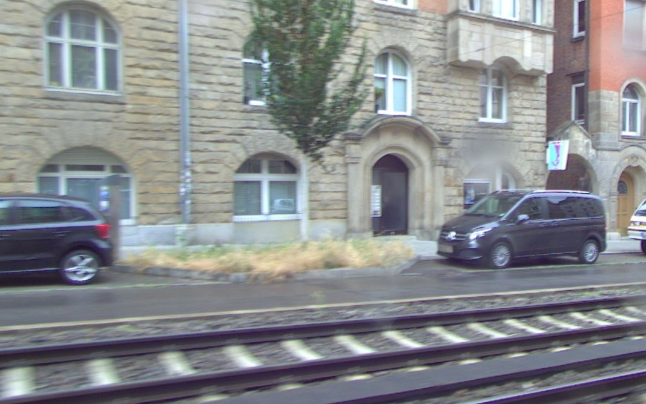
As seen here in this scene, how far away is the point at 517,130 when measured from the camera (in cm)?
2065

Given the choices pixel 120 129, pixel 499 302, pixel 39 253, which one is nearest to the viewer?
pixel 499 302

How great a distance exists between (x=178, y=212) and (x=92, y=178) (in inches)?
85.3

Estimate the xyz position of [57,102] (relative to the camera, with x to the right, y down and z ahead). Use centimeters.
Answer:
(-604, -219, 1430)

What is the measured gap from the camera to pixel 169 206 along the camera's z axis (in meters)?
15.5

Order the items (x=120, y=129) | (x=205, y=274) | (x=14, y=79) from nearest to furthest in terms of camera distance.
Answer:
(x=205, y=274)
(x=14, y=79)
(x=120, y=129)

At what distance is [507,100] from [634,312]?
43.7 feet

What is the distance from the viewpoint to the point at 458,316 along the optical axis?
780cm

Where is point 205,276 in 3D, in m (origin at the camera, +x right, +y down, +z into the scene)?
(-2.13, 1.32, 11.14)

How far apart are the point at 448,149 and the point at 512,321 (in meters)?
12.3

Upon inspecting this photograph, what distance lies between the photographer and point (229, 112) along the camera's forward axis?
52.7 feet

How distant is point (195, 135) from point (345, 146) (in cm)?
428

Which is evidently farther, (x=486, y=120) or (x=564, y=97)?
(x=564, y=97)

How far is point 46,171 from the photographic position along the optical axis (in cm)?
1482

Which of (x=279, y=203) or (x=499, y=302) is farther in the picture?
(x=279, y=203)

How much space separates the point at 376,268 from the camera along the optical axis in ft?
41.2

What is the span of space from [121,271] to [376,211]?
366 inches

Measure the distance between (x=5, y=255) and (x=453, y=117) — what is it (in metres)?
13.8

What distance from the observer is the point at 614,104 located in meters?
23.0

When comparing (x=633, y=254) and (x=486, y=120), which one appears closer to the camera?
(x=633, y=254)

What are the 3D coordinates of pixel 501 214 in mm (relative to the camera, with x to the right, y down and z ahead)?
(4384, 282, 14282)

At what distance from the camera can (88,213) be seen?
34.5 feet

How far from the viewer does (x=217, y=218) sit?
16.0 metres
